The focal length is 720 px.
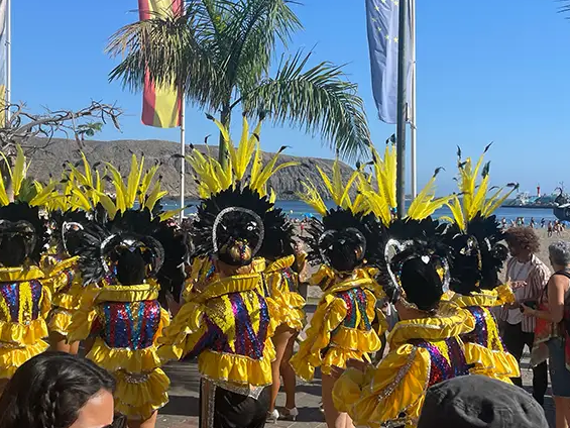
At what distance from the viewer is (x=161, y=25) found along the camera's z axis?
10941mm

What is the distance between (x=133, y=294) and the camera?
4.29 metres

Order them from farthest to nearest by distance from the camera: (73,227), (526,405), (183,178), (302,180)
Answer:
(183,178) > (302,180) > (73,227) > (526,405)

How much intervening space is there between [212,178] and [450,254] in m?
1.80

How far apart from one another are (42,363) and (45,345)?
12.5 feet

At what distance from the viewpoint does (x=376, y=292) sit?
17.5 ft

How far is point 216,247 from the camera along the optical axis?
168 inches

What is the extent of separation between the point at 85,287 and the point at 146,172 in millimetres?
1648

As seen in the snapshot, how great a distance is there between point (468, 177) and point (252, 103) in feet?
20.2

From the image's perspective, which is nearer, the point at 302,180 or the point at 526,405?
the point at 526,405

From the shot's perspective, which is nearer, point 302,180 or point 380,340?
point 380,340

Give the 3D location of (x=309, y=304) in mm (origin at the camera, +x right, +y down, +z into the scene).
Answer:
(446, 1719, 13831)

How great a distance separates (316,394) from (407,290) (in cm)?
467

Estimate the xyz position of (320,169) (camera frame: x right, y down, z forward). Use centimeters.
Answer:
(32, -42, 676)

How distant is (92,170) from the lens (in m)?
7.93

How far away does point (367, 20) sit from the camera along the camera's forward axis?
41.0ft

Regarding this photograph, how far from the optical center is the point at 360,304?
17.0ft

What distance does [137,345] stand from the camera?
429cm

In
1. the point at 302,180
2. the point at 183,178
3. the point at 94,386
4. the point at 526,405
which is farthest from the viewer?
the point at 183,178

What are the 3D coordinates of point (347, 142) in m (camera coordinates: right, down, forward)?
(0.99, -1.14, 11.58)

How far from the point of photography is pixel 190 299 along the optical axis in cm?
421

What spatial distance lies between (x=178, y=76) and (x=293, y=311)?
5.99 metres

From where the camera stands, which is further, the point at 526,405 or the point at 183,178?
the point at 183,178
